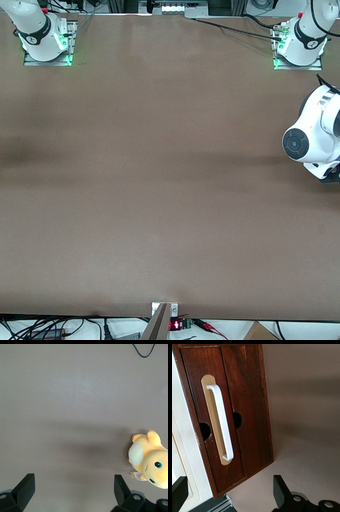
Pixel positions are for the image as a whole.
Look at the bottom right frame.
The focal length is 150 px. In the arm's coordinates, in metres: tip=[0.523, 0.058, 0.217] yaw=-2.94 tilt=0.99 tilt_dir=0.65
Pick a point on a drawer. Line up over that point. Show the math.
Drawer: pixel (198, 389)
Where the gripper would land: (325, 416)
Offset right in the picture ≈ -0.174 m
Offset up in the picture ≈ 0.044 m
Picture right, in the arm's axes = (cos(yaw), sin(yaw)) = (cos(-2.94), sin(-2.94)) = (-0.980, -0.200)
Picture up, in the arm's axes = (-sin(yaw), cos(yaw)) = (0.200, -0.980)
Move = offset right * picture right + offset up * picture up = -0.174 * (-0.980, -0.200) + 0.044 * (0.200, -0.980) = (0.179, -0.008) m
Goal = tip + move = (0.523, 0.058) + (0.179, -0.008) = (0.702, 0.050) m
Length of the move = sqrt(0.179^2 + (-0.008)^2) = 0.179 m
Lined up already (within 0.02 m)? 0.179 >= 0.02, so no
